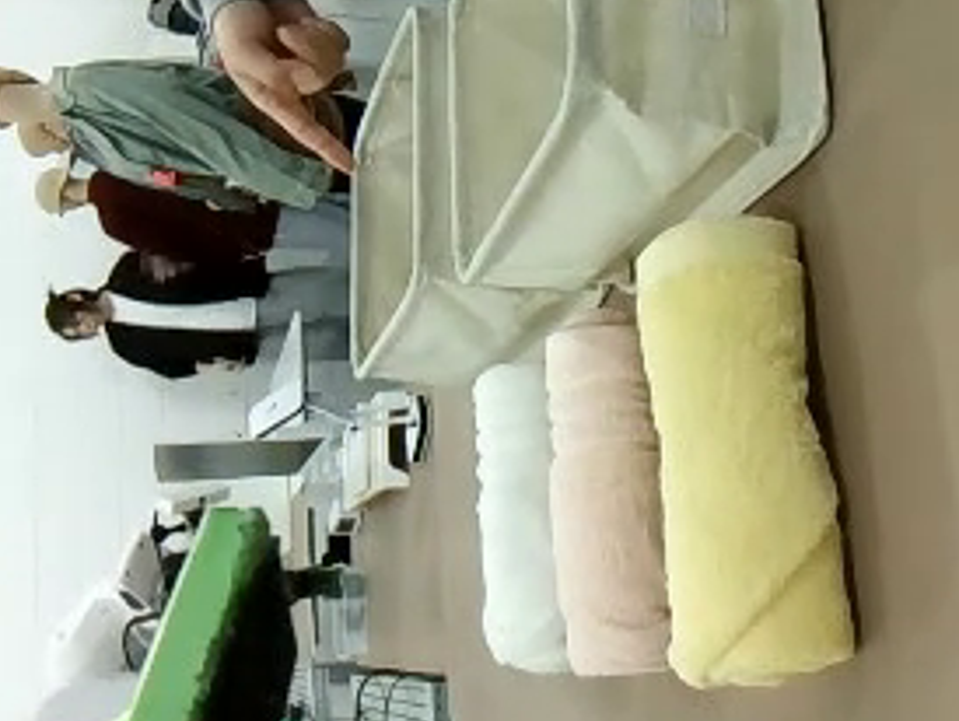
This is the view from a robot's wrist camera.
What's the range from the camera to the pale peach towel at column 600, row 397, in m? 0.720 m
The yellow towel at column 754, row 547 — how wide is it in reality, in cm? 7.2 cm
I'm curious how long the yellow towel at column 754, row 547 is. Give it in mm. 207 mm
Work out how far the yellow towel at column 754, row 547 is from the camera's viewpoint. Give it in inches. 20.9 in
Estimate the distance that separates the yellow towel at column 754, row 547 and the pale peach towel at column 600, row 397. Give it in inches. 8.1 in
